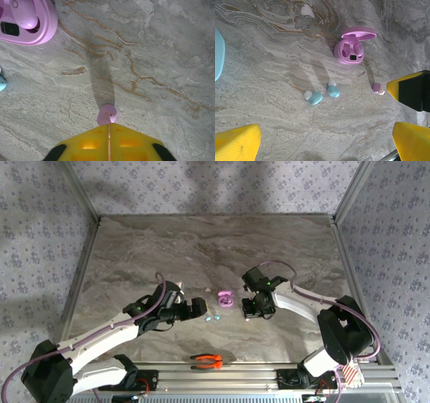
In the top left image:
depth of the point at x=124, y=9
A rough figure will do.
0.09 meters or so.
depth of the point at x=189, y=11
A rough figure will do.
0.08 meters or so.
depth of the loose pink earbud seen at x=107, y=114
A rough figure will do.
0.11 meters or so.
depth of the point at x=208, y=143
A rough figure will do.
0.11 meters or so.
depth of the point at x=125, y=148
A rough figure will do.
0.06 meters or so.
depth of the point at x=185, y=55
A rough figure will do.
0.09 meters or so.
